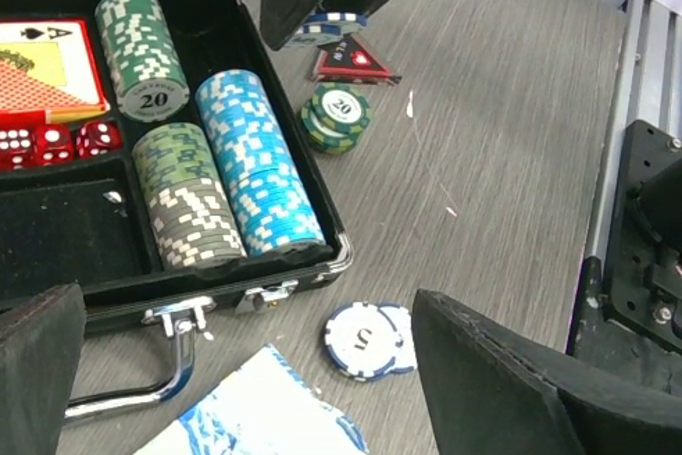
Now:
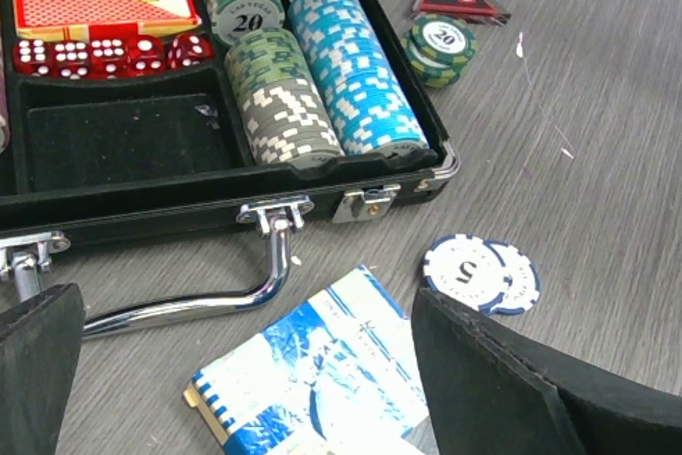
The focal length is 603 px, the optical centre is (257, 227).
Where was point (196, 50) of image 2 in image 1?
[104, 140]
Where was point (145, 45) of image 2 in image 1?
[52, 135]
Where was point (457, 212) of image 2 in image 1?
[355, 276]
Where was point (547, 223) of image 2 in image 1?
[434, 281]
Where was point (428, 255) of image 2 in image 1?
[329, 324]
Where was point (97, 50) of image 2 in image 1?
[3, 142]
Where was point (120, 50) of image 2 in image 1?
[26, 142]
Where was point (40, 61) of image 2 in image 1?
out of view
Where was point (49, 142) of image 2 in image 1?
out of view
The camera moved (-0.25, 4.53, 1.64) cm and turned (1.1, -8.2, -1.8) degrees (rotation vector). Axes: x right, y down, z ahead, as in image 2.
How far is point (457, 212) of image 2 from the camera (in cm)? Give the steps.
Match in image 1: (355, 276)
Lens distortion: small
With the camera's turn undone = (355, 276) rotated by (-1.1, 8.2, 1.8) degrees = (445, 294)
Disparity in y = 294 − 212 = 82 px
Pixels from centre = 294 − 227 = 67 px
Depth = (focal length × move down − pixels from centre × move ahead) / disparity = (603 × 4.53 − 67 × 1.64) / 82 = (2731.59 − 109.88) / 82 = 2621.71 / 82 = 32.0 cm
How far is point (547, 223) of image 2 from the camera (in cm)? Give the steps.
Match in image 1: (434, 281)
Lens distortion: small
With the camera's turn undone = (434, 281) rotated by (-1.1, 8.2, 1.8) degrees = (531, 303)
Disparity in y = 303 − 223 = 80 px
Pixels from centre = 303 − 227 = 76 px
Depth = (focal length × move down − pixels from centre × move ahead) / disparity = (603 × 4.53 − 76 × 1.64) / 80 = (2731.59 − 124.64) / 80 = 2606.95 / 80 = 32.6 cm
